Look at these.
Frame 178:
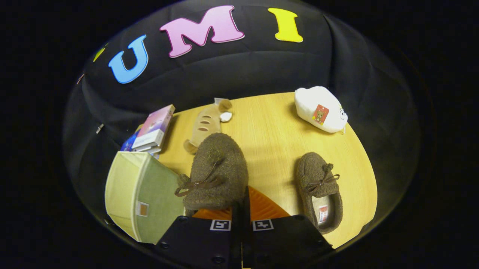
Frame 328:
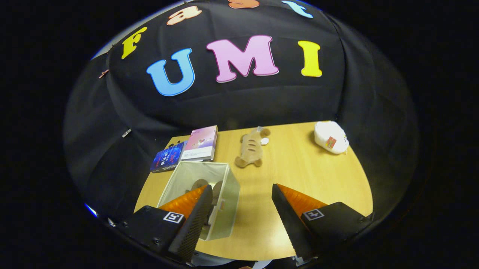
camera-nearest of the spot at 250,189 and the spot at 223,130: spot at 250,189
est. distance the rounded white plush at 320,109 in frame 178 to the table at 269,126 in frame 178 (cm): 18.4
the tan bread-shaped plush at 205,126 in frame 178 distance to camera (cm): 36.9
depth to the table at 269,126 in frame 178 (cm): 40.4
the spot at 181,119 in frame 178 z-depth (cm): 56.2
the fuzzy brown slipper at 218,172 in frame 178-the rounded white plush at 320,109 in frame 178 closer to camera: fuzzy brown slipper
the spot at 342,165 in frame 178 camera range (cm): 24.9
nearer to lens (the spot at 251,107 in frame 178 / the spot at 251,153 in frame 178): spot at 251,153 in frame 178
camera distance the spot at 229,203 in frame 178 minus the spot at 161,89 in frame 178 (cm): -41.0
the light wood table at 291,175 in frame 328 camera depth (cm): 44.1
